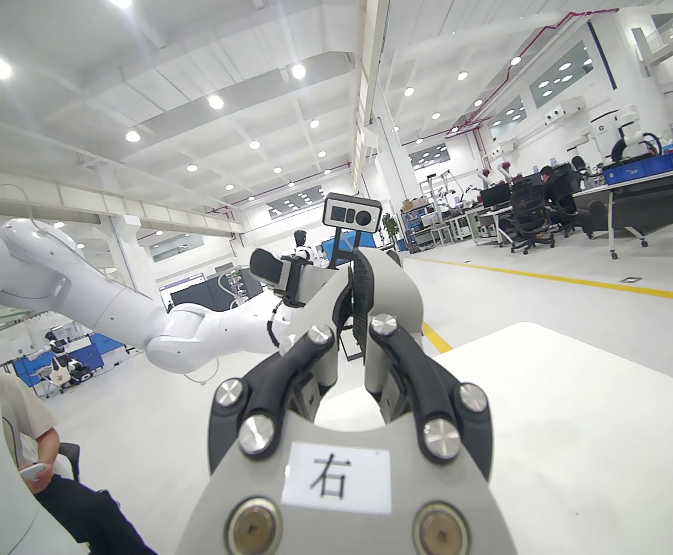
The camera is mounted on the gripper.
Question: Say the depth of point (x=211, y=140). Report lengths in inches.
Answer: 172.3

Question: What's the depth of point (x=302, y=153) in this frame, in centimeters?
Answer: 575.4

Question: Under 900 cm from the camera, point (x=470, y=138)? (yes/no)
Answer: yes

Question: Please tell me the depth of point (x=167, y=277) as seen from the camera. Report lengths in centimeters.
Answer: 616.5

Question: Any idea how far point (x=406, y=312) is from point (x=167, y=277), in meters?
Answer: 7.459

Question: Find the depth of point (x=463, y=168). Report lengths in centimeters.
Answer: 627.6

